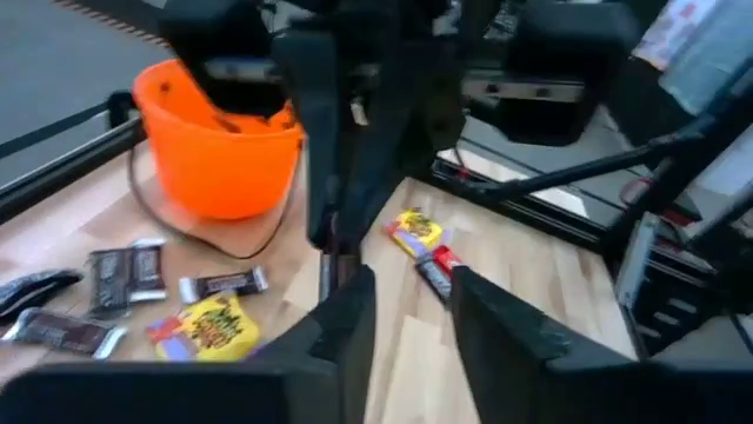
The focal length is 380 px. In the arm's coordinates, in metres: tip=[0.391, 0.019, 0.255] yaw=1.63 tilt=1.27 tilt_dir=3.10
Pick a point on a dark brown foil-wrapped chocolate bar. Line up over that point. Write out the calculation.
Dark brown foil-wrapped chocolate bar: at (74, 335)
Going straight down, the gripper lands: below the picture
Gap right in the picture ≈ -0.186 m
Gap up in the picture ≈ 0.105 m
Picture right, in the arm's axes = (cos(yaw), sin(yaw)) = (cos(1.63), sin(1.63)) = (-0.059, 0.998)
Picture up, in the arm's axes = (-sin(yaw), cos(yaw)) = (-0.998, -0.059)
Move = gap right · picture right + gap up · picture up = -0.186 · (-0.059, 0.998) + 0.105 · (-0.998, -0.059) = (-0.094, -0.192) m
New position = tip + move = (0.391, 0.019) + (-0.094, -0.192) = (0.297, -0.173) m
Length of the move = √((-0.094)² + (-0.192)²) = 0.214 m
Already lined up (within 0.02 m)? 0.214 ≥ 0.02, so no
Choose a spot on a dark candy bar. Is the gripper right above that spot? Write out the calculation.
Dark candy bar: at (32, 289)
Going straight down, the gripper lands: below the picture
Gap right in the picture ≈ -0.233 m
Gap up in the picture ≈ 0.134 m
Picture right, in the arm's axes = (cos(yaw), sin(yaw)) = (cos(1.63), sin(1.63)) = (-0.059, 0.998)
Picture up, in the arm's axes = (-sin(yaw), cos(yaw)) = (-0.998, -0.059)
Move = gap right · picture right + gap up · picture up = -0.233 · (-0.059, 0.998) + 0.134 · (-0.998, -0.059) = (-0.120, -0.240) m
New position = tip + move = (0.391, 0.019) + (-0.120, -0.240) = (0.271, -0.221) m
Length of the move = √((-0.120)² + (-0.240)²) = 0.268 m
Lined up (within 0.02 m)? 0.268 ≥ 0.02, so no
